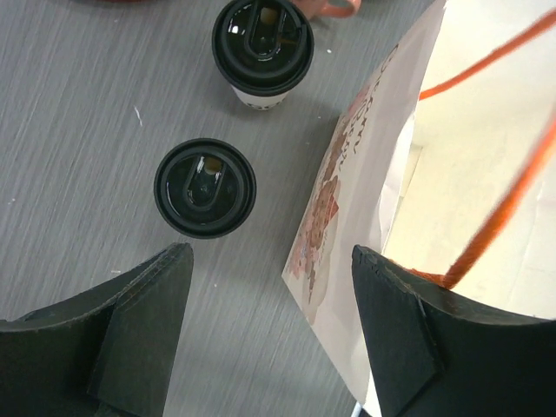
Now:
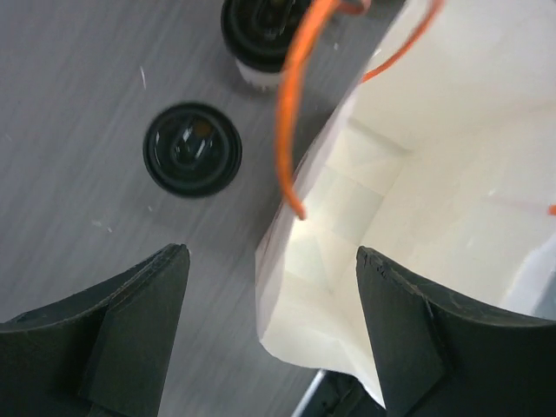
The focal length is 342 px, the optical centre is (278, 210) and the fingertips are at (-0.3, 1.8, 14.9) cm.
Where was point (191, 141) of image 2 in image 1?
[203, 181]
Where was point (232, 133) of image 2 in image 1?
[243, 164]
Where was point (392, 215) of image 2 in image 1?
[418, 218]
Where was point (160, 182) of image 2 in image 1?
[177, 228]
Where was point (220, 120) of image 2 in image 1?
[228, 153]
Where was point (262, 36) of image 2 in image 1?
[258, 58]
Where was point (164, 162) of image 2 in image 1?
[179, 207]
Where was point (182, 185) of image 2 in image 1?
[201, 227]
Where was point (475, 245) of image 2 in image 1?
[535, 254]
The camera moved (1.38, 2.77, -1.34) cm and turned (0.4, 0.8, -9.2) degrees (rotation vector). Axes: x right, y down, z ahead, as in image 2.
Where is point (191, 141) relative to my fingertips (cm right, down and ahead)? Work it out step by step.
Same point in image 1: (203, 181)
Lens distortion: small
Without the rotation = (203, 181) rotated by (-0.4, -0.8, 9.2) degrees = (203, 171)
Disparity in y = 171 − 141 = 30 px
Pixels from centre = 171 − 210 = -39 px
Depth = (focal length × move down − pixels from centre × move ahead) ÷ disparity = (342 × 2.77 − (-39) × (-1.34)) ÷ 30 = (947.34 − 52.26) ÷ 30 = 895.08 ÷ 30 = 29.8 cm
Right of the camera = (x − centre x) × depth ÷ focal length = (191 − 278) × 29.8 ÷ 342 = -7.6 cm
Down from the camera = (y − centre y) × depth ÷ focal length = (141 − 210) × 29.8 ÷ 342 = -6.0 cm
Offset = (right, down, depth) − fingertips = (-7.6, -6.0, 29.8) − (-0.3, 1.8, 14.9) = (-7.3, -7.8, 14.9) cm
Would closing now pinch that exact spot? no
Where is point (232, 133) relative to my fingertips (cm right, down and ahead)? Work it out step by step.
Same point in image 1: (243, 164)
Lens distortion: small
Without the rotation = (243, 164) rotated by (-0.4, -0.8, 9.2) degrees = (246, 161)
Disparity in y = 161 − 133 = 28 px
Pixels from centre = 161 − 210 = -49 px
Depth = (focal length × move down − pixels from centre × move ahead) ÷ disparity = (342 × 2.77 − (-49) × (-1.34)) ÷ 28 = (947.34 − 65.66) ÷ 28 = 881.68 ÷ 28 = 31.5 cm
Right of the camera = (x − centre x) × depth ÷ focal length = (232 − 278) × 31.5 ÷ 342 = -4.2 cm
Down from the camera = (y − centre y) × depth ÷ focal length = (133 − 210) × 31.5 ÷ 342 = -7.1 cm
Offset = (right, down, depth) − fingertips = (-4.2, -7.1, 31.5) − (-0.3, 1.8, 14.9) = (-3.9, -8.9, 16.6) cm
Would closing now pinch that exact spot? no
